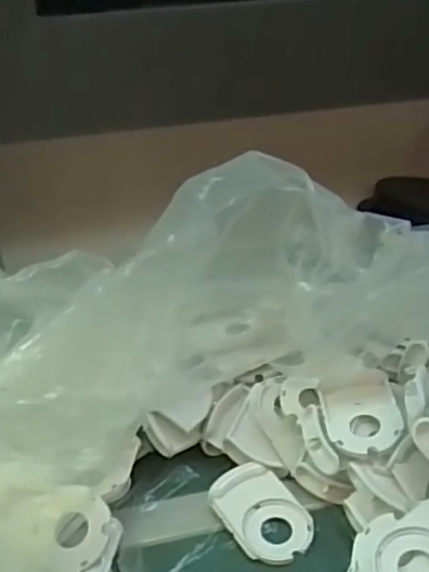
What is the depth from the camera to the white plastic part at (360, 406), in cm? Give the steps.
Edges: (360, 371), (379, 452)
Real span across the view ≈ 6.4 cm
Span in pixels = √((379 − 360)² + (452 − 371)²) = 83 px
Focal length ≈ 640 px
Depth = focal length × real span ÷ span in pixels = 640 × 6.4 ÷ 83 = 49.3 cm
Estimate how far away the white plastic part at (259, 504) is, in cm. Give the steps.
Edges: (226, 472), (292, 560)
Real span across the view ≈ 8.4 cm
Span in pixels = √((292 − 226)² + (560 − 472)²) = 110 px
Depth = focal length × real span ÷ span in pixels = 640 × 8.4 ÷ 110 = 48.9 cm
